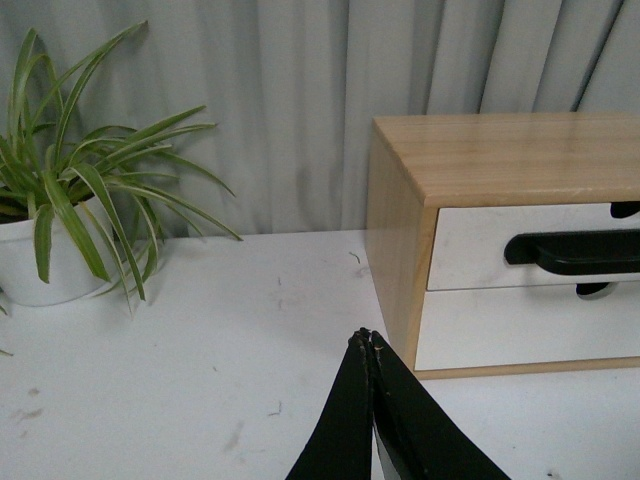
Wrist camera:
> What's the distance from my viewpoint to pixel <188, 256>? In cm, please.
Around 61.8 cm.
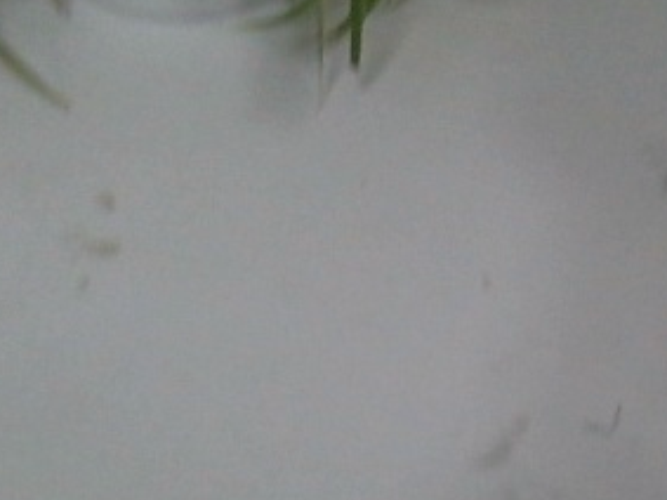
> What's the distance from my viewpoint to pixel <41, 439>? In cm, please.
Around 36.3 cm.
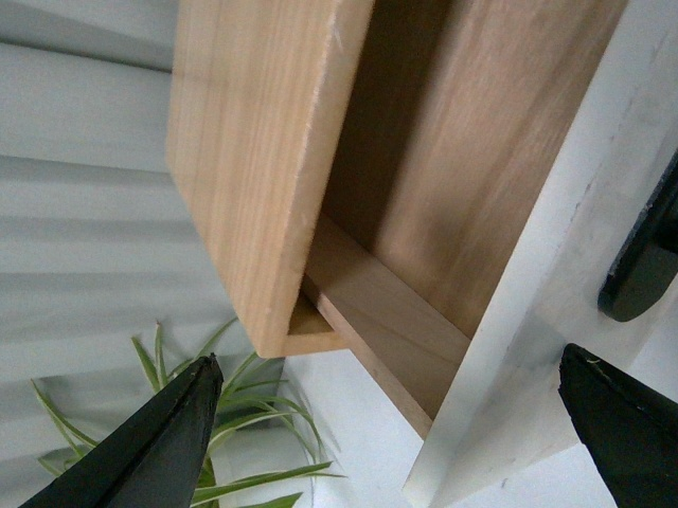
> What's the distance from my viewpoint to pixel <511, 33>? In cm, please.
Around 16.1 cm.
